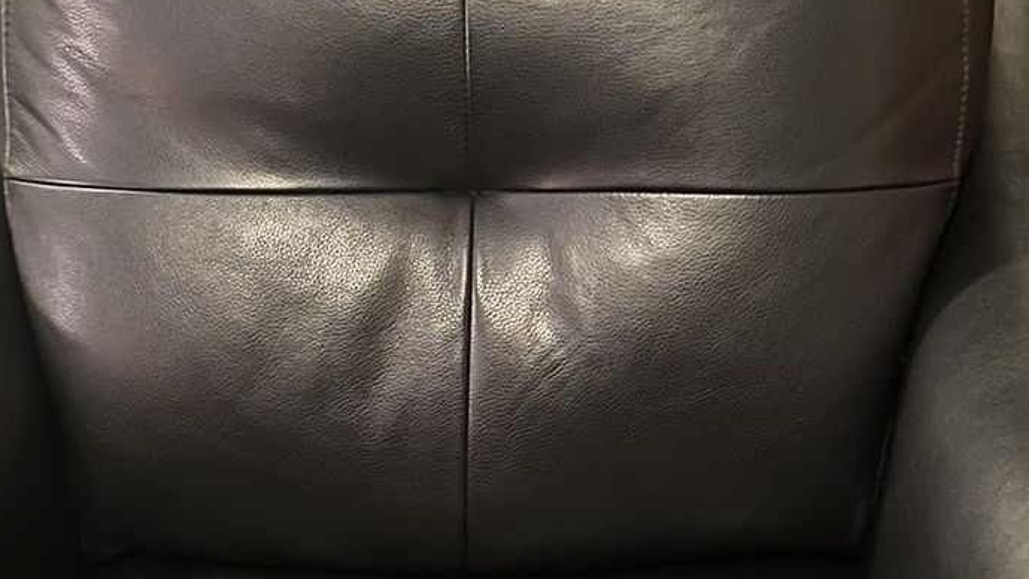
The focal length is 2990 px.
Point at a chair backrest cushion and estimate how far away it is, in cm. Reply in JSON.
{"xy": [482, 111], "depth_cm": 183.5}
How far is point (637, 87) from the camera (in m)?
1.815
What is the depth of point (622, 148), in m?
1.835
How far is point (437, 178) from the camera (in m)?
1.862
